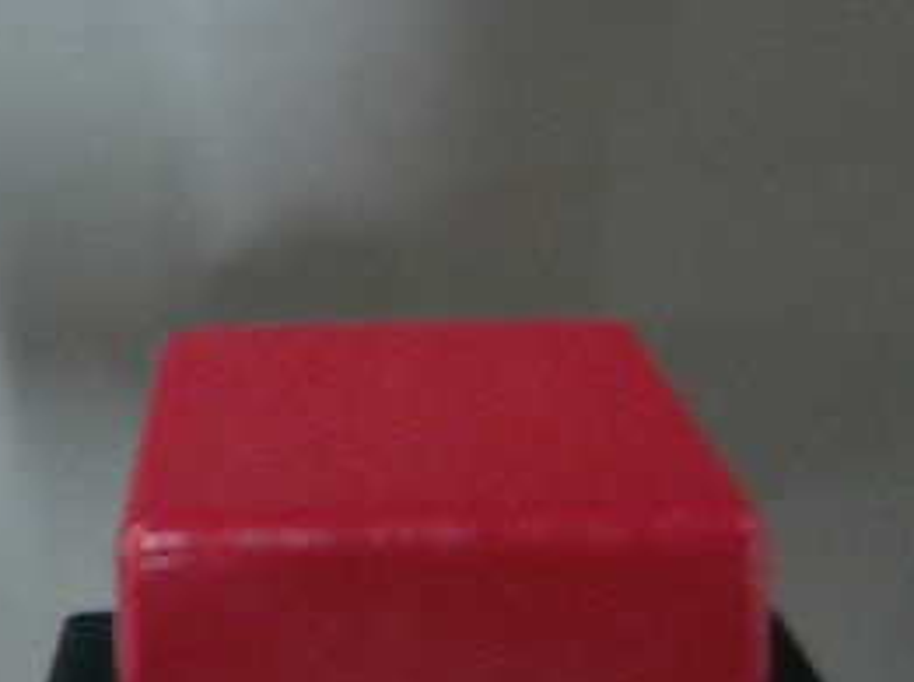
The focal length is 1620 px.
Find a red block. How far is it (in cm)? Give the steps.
Pixel: (446, 596)
Edges: (120, 634), (768, 634)
Size in pixels = 768 - 120 = 648 px
Real size ~ 5.0 cm
Depth = focal length * real size / size in pixels = 1620 * 5.0 / 648 = 12.5 cm
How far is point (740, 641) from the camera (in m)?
0.124
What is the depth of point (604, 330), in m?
0.160
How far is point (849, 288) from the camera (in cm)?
18.4
